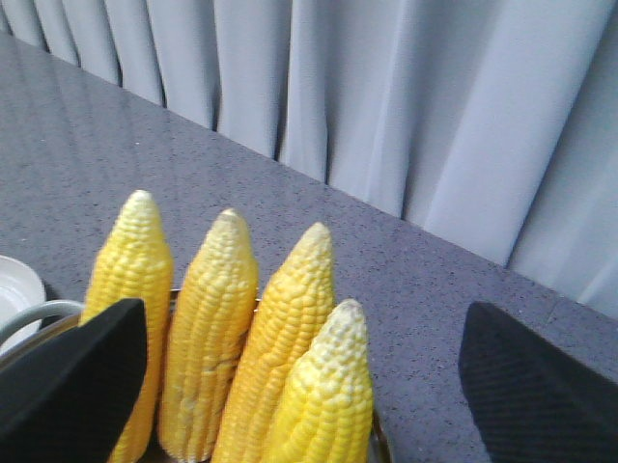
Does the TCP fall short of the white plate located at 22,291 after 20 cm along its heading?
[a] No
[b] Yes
[b] Yes
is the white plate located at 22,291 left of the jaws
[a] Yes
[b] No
[a] Yes
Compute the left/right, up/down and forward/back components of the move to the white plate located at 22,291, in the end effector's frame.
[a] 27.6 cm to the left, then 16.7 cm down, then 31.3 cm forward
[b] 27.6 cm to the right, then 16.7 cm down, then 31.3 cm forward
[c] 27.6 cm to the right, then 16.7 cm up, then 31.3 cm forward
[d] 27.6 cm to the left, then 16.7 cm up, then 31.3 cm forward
[a] 27.6 cm to the left, then 16.7 cm down, then 31.3 cm forward
